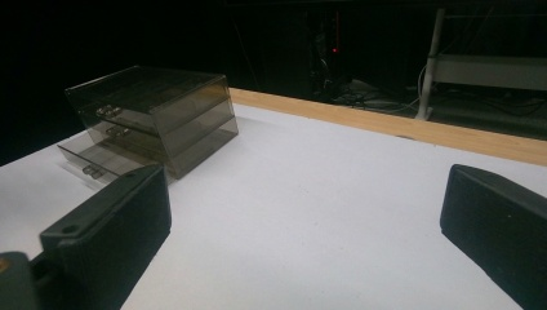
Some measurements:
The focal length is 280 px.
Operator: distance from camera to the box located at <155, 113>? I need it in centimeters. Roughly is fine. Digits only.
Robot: 34
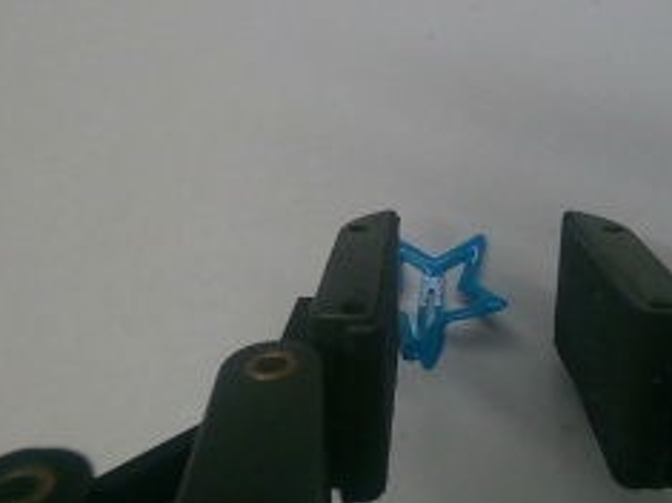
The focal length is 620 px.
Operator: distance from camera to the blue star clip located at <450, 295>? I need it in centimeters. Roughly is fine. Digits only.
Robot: 13
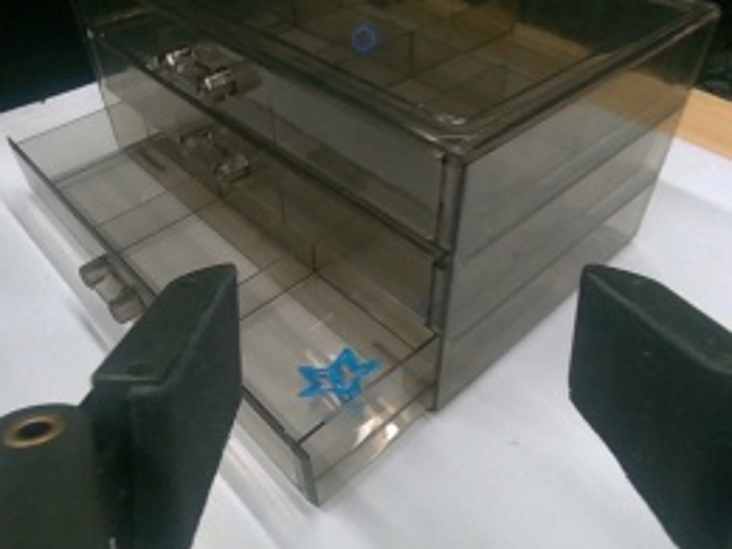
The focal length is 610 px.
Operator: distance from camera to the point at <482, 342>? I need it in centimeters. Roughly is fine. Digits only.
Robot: 21
